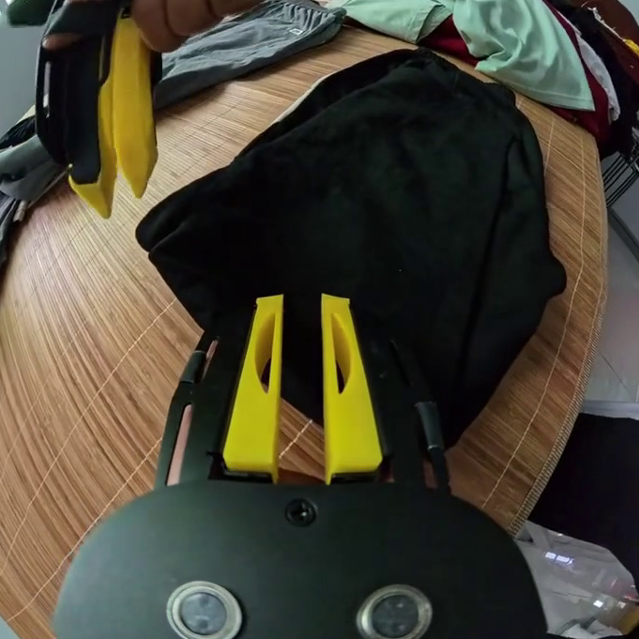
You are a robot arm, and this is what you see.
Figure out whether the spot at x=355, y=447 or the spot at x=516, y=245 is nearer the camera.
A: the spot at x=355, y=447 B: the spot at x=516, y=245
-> A
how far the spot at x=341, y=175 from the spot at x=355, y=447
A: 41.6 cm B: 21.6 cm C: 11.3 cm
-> B
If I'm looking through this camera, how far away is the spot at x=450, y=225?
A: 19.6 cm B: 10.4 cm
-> A
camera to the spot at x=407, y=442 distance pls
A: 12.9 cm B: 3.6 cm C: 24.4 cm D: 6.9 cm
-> D
